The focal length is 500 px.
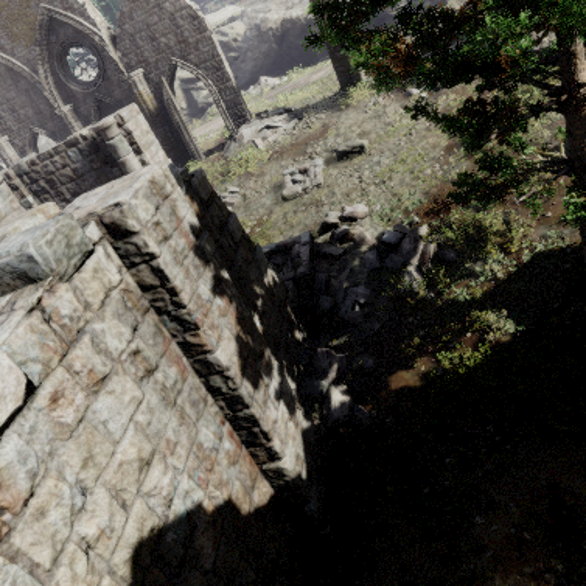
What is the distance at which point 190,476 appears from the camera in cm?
539

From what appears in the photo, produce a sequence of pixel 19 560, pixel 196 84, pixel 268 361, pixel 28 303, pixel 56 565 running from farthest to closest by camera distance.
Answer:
1. pixel 196 84
2. pixel 268 361
3. pixel 28 303
4. pixel 56 565
5. pixel 19 560

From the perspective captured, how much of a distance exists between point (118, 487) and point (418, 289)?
713 centimetres

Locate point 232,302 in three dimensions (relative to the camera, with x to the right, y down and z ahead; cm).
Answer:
(-81, 10, 659)

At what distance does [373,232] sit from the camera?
1202 cm

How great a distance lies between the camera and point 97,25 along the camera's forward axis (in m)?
19.0

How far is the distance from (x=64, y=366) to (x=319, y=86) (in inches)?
858

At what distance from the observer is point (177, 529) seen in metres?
4.98

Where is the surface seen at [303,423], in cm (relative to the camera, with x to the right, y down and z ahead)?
(15, 200, 793)

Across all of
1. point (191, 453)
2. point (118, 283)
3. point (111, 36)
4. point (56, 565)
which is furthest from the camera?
point (111, 36)

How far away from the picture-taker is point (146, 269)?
5.20 metres

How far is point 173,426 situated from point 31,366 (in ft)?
6.25

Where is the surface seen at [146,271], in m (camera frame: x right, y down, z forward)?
(-1.55, -0.24, 5.20)

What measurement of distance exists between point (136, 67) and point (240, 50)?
14.6 meters

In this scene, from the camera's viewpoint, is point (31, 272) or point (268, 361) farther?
point (268, 361)

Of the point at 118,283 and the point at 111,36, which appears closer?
the point at 118,283

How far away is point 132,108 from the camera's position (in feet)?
49.5

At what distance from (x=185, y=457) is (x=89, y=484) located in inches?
57.0

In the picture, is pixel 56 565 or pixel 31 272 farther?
pixel 31 272

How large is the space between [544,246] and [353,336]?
4.06 m

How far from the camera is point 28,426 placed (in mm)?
3625

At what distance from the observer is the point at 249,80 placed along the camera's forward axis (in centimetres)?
3284

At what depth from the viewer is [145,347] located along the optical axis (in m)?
5.19
